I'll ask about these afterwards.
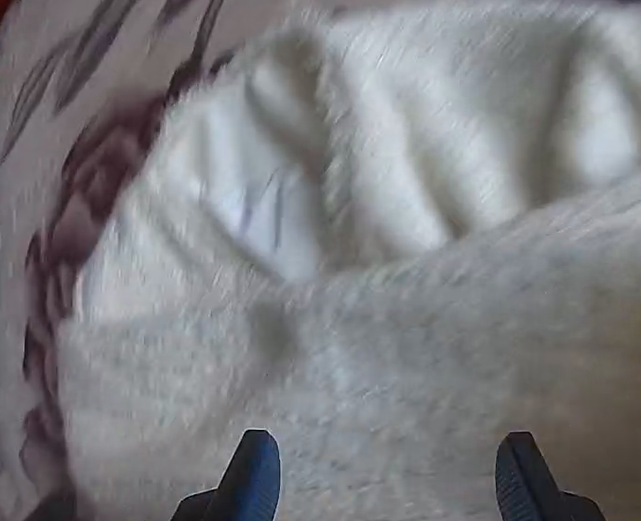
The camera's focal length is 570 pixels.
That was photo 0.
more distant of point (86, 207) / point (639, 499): point (86, 207)
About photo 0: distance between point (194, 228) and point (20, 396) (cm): 39.1
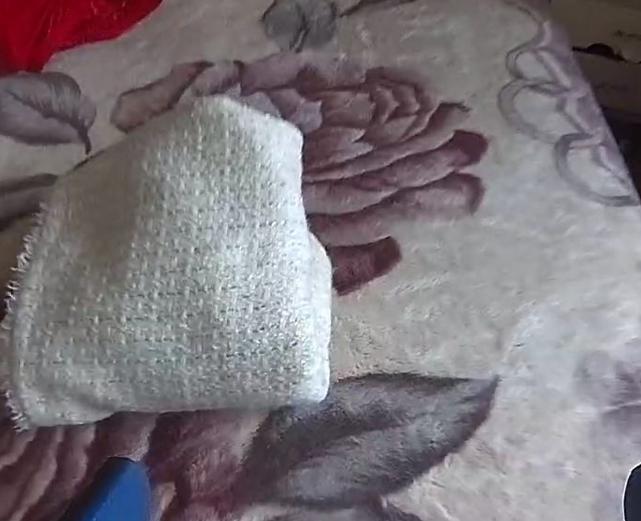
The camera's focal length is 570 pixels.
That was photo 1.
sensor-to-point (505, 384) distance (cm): 54.0
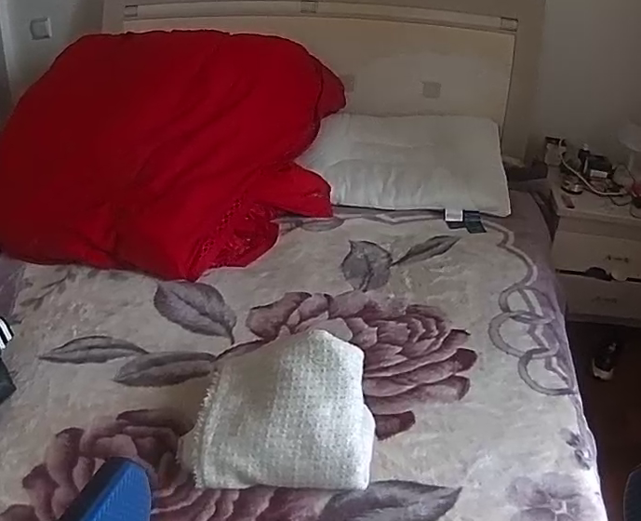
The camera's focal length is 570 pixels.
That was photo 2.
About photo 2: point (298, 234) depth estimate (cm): 157.5
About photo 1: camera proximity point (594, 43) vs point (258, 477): point (258, 477)
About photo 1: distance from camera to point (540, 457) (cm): 49.4
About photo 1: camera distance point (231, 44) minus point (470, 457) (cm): 38.9
